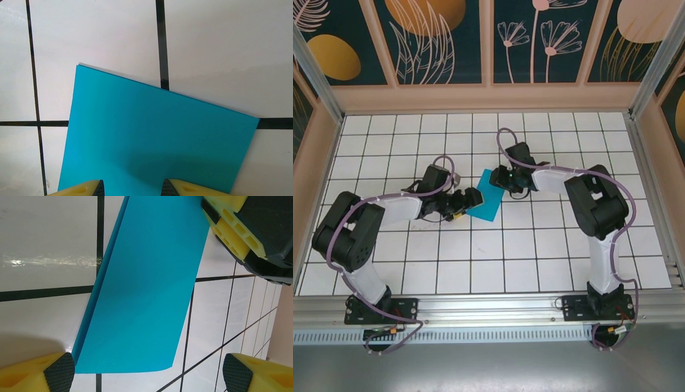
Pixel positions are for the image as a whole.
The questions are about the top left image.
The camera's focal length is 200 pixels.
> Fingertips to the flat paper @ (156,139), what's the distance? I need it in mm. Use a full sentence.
The flat paper @ (156,139) is located 25 millimeters from the end effector's fingertips.
